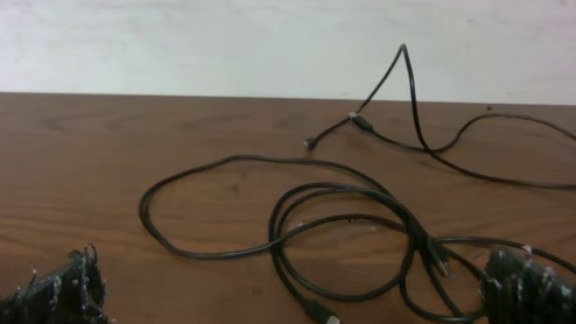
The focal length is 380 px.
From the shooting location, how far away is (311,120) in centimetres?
53.3

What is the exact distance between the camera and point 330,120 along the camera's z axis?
0.533 meters

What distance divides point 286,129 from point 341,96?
0.149m

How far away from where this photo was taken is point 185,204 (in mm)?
377

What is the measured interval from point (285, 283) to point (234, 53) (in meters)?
0.393

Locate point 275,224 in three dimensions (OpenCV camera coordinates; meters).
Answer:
(-0.011, 0.058, 0.354)

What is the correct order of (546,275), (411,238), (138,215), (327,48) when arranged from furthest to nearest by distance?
(327,48)
(138,215)
(411,238)
(546,275)

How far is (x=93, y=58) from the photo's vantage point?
0.580m

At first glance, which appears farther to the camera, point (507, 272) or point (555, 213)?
point (555, 213)

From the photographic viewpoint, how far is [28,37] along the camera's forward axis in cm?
56.4

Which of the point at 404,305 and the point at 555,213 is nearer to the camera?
the point at 404,305

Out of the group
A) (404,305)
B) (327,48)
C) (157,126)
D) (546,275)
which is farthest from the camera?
(327,48)

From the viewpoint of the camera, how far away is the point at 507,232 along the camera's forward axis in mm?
347

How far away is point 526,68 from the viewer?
23.26 inches

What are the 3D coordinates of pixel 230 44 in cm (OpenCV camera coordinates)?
(-8.8, -17.9, 57.0)

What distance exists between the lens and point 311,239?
338 millimetres

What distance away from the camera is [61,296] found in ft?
0.255

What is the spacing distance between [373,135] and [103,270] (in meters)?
0.347

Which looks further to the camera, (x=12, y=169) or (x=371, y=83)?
(x=371, y=83)

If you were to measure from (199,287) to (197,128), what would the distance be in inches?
10.38

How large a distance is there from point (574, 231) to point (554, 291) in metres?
0.352

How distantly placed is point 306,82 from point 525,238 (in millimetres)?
374

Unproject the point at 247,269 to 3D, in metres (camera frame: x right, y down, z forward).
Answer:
(-0.033, 0.087, 0.309)
